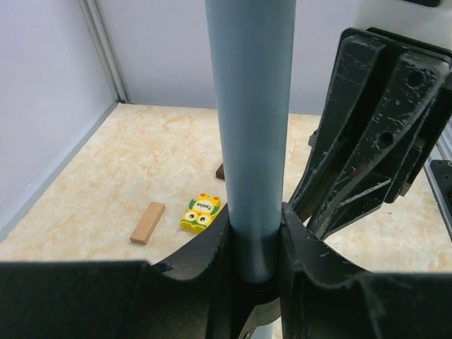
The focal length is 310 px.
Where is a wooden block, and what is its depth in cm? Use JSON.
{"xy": [151, 217], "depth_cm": 49.7}
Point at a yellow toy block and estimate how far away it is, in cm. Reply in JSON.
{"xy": [205, 206], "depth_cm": 50.4}
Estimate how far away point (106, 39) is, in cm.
72.1
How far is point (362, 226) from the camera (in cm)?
49.5
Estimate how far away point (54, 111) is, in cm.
61.0
